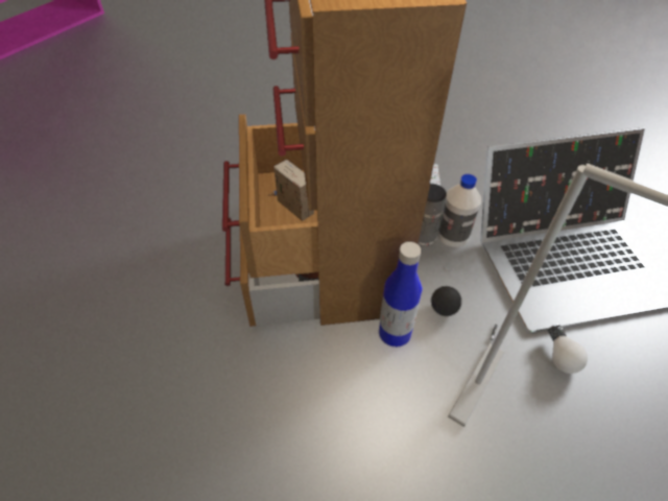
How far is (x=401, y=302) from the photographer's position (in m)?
0.781

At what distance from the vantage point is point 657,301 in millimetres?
941

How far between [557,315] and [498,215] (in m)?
0.228

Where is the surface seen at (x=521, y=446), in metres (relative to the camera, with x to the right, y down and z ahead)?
(0.291, 0.304, 0.774)

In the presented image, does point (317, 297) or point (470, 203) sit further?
point (470, 203)

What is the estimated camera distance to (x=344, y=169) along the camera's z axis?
64.0 centimetres

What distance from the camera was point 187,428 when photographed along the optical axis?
2.584 feet

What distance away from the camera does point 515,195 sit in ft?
3.279

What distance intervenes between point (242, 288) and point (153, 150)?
610 mm

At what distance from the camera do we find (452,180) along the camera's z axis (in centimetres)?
118.1

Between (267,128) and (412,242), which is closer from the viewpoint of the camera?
(412,242)

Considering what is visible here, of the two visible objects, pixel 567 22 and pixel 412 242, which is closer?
pixel 412 242

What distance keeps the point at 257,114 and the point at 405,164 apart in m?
0.809

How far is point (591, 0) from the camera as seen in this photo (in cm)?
184.3

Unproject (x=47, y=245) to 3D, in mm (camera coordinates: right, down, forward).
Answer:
(-597, -10, 1036)

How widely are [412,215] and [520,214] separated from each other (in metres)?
0.403

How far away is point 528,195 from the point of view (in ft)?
3.298
